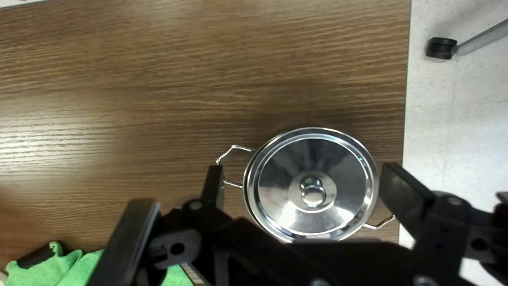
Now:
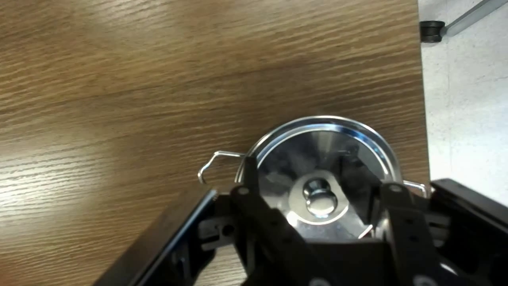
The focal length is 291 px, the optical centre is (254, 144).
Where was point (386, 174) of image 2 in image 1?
[367, 179]
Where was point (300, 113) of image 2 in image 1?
[303, 122]
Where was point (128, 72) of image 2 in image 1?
[167, 72]
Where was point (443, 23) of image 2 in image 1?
[455, 41]
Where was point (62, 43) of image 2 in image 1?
[117, 42]
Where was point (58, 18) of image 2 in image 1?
[116, 22]
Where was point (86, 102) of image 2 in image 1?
[130, 91]
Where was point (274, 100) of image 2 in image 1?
[283, 109]
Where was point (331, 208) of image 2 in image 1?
[320, 201]
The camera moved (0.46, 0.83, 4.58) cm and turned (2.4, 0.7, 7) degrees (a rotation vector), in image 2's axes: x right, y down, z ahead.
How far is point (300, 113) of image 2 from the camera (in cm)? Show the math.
Same point in image 1: (303, 122)
Lens distortion: small
Corrected for the turn = (303, 122) rotated by (-2.4, -0.7, -7) degrees = (297, 129)
Parallax in y = 129 - 113 = 16 px
Pixels from centre = 129 - 144 = -15 px
Depth = (focal length * move down - pixels from centre * move ahead) / parallax = (291 * 0.83 - (-15) * 4.58) / 16 = (241.53 - (-68.7)) / 16 = 310.23 / 16 = 19.4 cm
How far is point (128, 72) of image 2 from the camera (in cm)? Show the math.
Same point in image 1: (167, 72)
Lens distortion: small
Corrected for the turn = (167, 72) rotated by (-2.4, -0.7, -7) degrees = (157, 96)
Parallax in x = 157 - 128 = 29 px
Pixels from centre = 157 - 254 = -97 px
Depth = (focal length * move right - pixels from centre * move ahead) / parallax = (291 * 0.46 - (-97) * 4.58) / 29 = (133.86 - (-444.26)) / 29 = 578.12 / 29 = 19.9 cm
